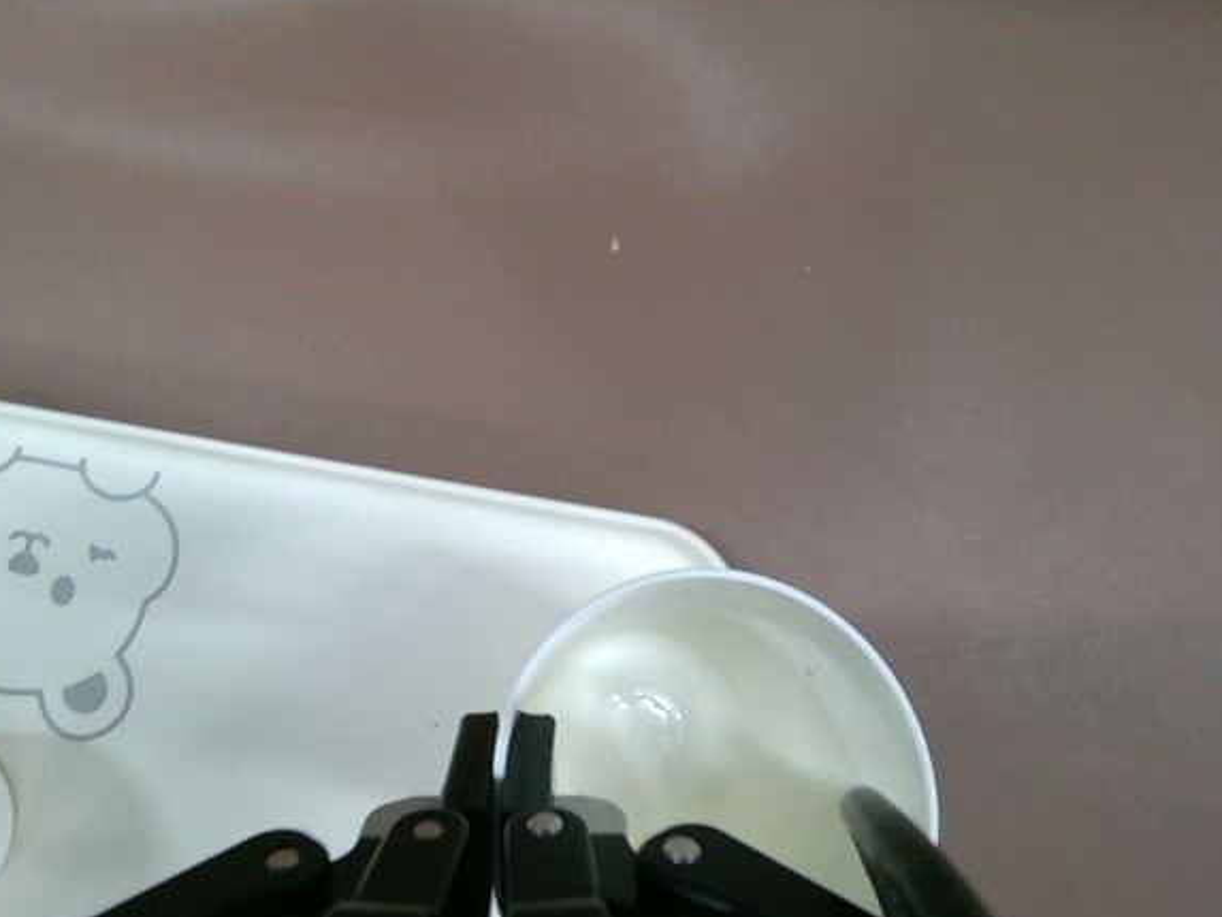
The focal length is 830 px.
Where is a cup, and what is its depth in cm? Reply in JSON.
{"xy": [726, 719], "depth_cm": 18.3}
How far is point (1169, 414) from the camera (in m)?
0.263
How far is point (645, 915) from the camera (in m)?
0.107
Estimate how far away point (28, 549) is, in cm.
27.6
